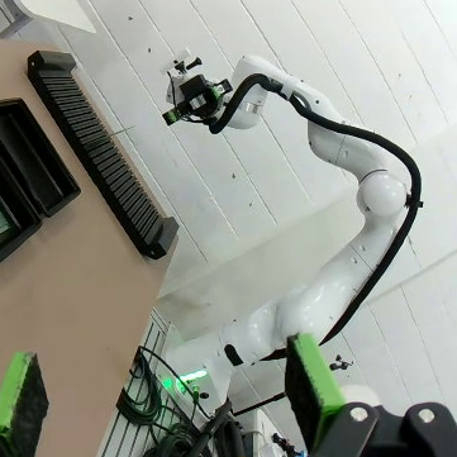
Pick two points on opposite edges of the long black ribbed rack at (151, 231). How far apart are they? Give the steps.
Physical span ~ 46.1 cm
Edge pixels: (40, 52), (166, 252)
Apparent span = sqrt((166 - 40)**2 + (252 - 52)**2) = 236 px
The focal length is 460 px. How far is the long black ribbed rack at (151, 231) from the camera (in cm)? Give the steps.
Depth = focal length * physical span / apparent span = 460 * 46.1 / 236 = 89.9 cm
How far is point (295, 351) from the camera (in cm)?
12.9
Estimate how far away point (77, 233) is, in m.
0.717
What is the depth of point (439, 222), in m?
1.833
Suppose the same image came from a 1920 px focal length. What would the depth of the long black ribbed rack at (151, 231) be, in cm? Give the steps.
Depth = focal length * physical span / apparent span = 1920 * 46.1 / 236 = 375.1 cm
